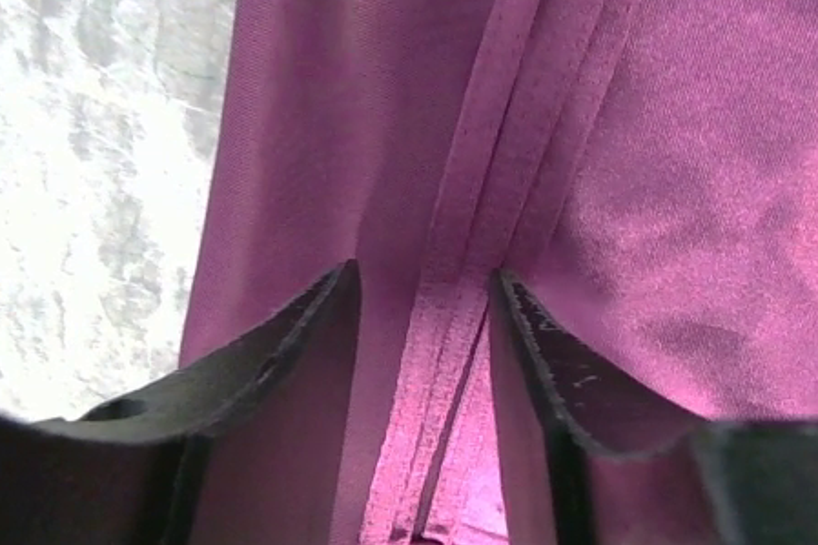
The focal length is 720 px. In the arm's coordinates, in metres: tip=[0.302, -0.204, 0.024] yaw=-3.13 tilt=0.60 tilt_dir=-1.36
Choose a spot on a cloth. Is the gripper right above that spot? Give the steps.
Cloth: at (654, 35)
Where the gripper would land: (424, 279)
Gap right in the image ≈ 0.043 m
Gap up in the image ≈ 0.052 m
Image right, in the arm's axes = (cos(yaw), sin(yaw)) = (cos(-3.13), sin(-3.13)) = (-1.000, -0.012)
Image up, in the arm's axes = (-sin(yaw), cos(yaw)) = (0.012, -1.000)
Move = gap right * image right + gap up * image up = 0.043 * (-1.000, -0.012) + 0.052 * (0.012, -1.000) = (-0.042, -0.053) m
Goal = tip + move = (0.302, -0.204) + (-0.042, -0.053) = (0.260, -0.257) m
Distance to move = sqrt((-0.042)^2 + (-0.053)^2) = 0.068 m
Lined up (within 0.02 m)? 0.068 >= 0.02, so no
